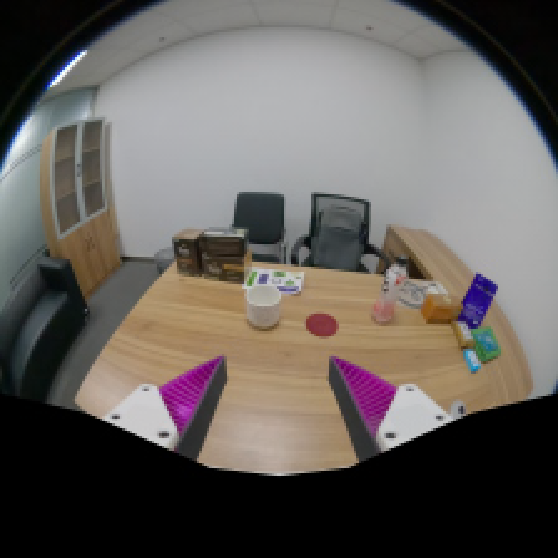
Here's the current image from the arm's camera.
**Question:** does the spot at (429, 392) sit further than 6 inches away from the lens
(Y/N)
**Answer:** Y

**Question:** Which is the closer of the two, the spot at (275, 237) or the spot at (414, 267)? Answer in a sentence.
**Answer:** It looks like the spot at (414, 267) is nearer.

**Question:** How far does the camera sit from the spot at (312, 110)? Answer in a sentence.
**Answer:** The depth is 52.3 inches.

**Question:** How far does the spot at (120, 354) lie from the point of view of this shot? Tell me briefly.
**Answer:** Depth: 16.9 inches.

**Question:** Judge whether the spot at (454, 255) lies more than 30 inches away from the camera. (Y/N)
**Answer:** Y

**Question:** Say the depth of the spot at (150, 217). Tell me briefly.
**Answer:** Somewhere near 75.2 inches.

**Question:** I want to know how far the spot at (429, 392) is from the spot at (454, 255). Tell me briefly.
**Answer:** approx 45.9 inches

